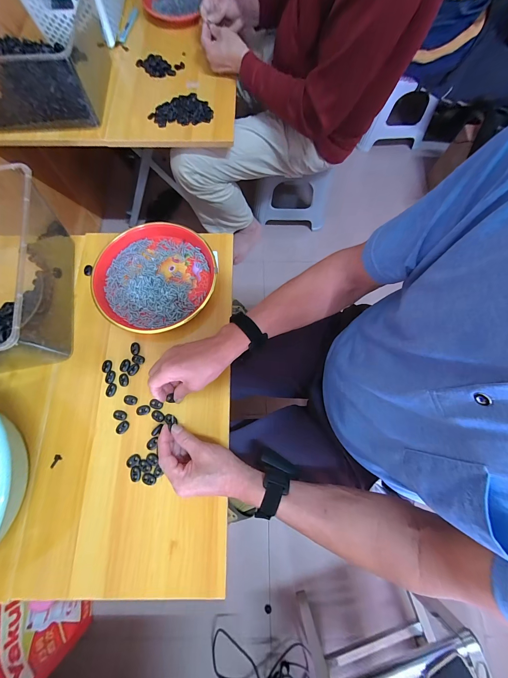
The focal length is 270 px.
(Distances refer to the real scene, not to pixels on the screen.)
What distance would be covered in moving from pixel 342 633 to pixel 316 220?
127.0cm

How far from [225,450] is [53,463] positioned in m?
0.268

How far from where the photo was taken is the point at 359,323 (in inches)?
17.02

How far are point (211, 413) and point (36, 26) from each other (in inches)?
37.32

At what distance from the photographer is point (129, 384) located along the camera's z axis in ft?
1.477

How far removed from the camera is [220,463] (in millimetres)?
360

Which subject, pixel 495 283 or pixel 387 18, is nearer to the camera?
pixel 495 283

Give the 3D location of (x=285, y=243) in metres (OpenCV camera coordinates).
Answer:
(0.133, -0.403, 1.141)

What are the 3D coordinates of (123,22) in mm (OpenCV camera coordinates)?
(-333, -809, 687)

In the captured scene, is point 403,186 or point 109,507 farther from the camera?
point 403,186

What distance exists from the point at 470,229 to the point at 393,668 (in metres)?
0.723

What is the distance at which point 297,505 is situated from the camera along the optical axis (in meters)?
0.341

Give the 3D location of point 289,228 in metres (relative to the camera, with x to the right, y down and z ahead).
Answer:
(0.142, -0.440, 1.072)

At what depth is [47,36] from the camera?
24.35 inches

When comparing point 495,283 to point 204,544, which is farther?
point 204,544

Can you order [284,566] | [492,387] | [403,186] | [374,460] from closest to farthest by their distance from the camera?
[492,387], [374,460], [284,566], [403,186]

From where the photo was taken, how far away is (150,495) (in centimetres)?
39.9

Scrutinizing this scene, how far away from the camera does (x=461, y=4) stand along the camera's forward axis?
0.643m

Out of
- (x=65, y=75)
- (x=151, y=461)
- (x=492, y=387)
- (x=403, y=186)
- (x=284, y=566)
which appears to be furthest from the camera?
(x=403, y=186)

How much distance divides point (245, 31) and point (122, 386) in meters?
0.918

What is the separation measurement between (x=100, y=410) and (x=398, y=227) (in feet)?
1.645

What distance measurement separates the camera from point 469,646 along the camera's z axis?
0.460 metres

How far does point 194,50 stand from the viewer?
2.240 feet
